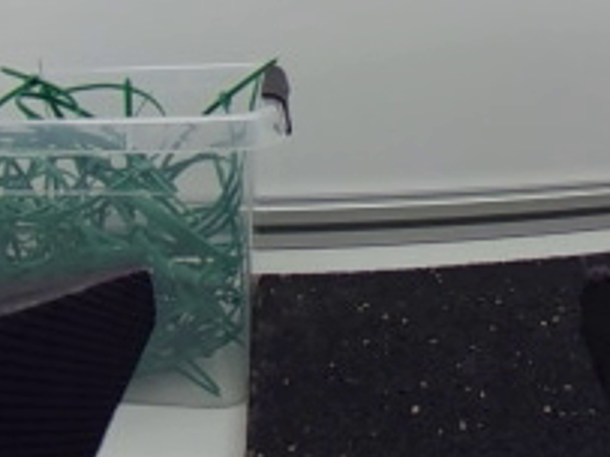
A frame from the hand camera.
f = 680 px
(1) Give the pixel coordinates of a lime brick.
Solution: No lime brick in this image
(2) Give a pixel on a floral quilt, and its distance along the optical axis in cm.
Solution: No floral quilt visible
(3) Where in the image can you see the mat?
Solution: (455, 428)
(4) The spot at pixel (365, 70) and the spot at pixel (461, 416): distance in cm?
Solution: 36 centimeters
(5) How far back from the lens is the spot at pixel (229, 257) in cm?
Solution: 35 centimeters
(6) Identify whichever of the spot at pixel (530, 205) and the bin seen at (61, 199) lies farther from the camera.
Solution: The spot at pixel (530, 205)
